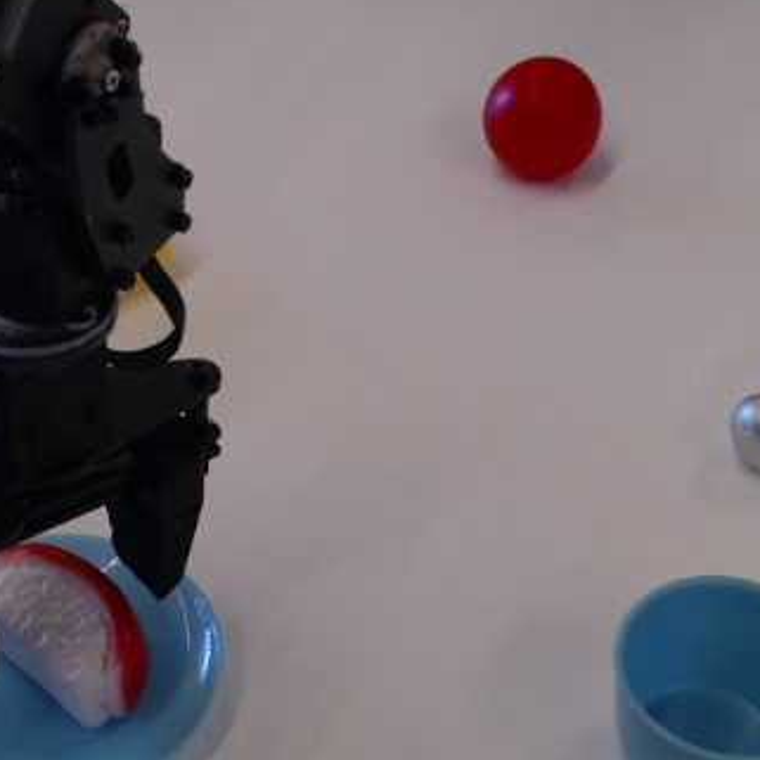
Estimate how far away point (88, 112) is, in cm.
27.2
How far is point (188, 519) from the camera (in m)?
0.392
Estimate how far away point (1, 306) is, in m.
0.315
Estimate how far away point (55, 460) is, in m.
0.348
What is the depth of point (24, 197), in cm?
29.4
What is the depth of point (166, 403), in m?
0.370
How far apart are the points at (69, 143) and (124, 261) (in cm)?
4.0
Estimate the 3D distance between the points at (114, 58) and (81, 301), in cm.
5.9
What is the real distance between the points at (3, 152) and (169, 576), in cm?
14.2
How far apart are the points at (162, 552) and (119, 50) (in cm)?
15.6
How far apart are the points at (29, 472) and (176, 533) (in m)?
0.059
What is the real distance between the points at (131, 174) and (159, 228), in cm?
2.4
